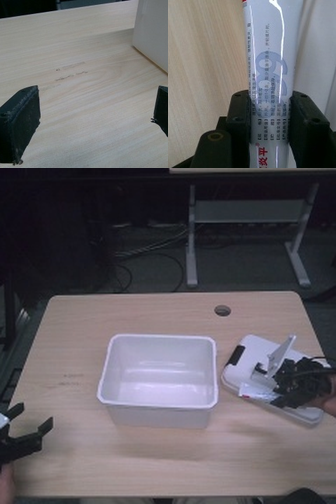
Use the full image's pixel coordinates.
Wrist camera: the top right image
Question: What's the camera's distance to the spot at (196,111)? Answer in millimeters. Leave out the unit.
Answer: 188

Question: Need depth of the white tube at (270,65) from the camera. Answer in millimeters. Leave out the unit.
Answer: 90

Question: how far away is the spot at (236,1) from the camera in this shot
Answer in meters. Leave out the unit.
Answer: 0.191

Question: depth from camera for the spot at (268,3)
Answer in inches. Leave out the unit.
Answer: 3.4

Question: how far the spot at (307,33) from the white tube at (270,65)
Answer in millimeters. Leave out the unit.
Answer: 104

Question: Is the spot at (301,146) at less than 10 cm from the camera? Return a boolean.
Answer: true

